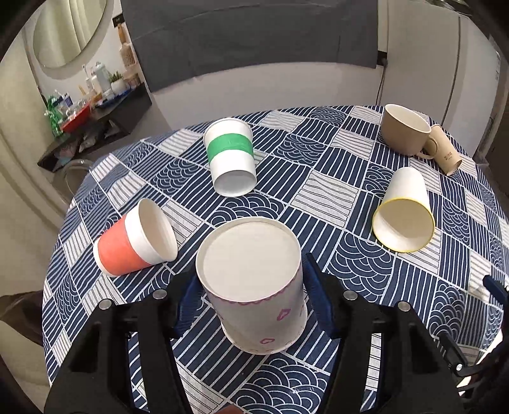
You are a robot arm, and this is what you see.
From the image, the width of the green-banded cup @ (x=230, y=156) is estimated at 2.3 in.
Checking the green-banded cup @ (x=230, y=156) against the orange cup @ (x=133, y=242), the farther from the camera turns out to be the green-banded cup.
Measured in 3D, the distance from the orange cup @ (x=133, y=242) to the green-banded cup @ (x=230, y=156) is 5.5 in.
